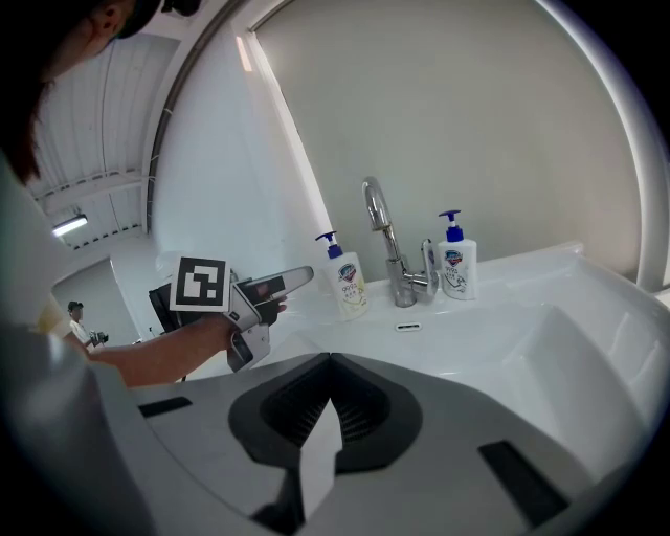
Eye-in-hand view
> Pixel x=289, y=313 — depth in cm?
~48.5 centimetres
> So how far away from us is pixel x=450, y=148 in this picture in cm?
~33.3 centimetres
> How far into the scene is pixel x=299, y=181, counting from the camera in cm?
~49.3 centimetres
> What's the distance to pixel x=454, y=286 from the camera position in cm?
~26.6 centimetres
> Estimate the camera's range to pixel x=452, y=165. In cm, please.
~35.1 centimetres
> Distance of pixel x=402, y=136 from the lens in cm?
~37.8 centimetres
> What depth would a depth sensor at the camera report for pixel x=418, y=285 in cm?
~27.1 centimetres
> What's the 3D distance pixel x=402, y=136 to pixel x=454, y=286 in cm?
~45.9 centimetres
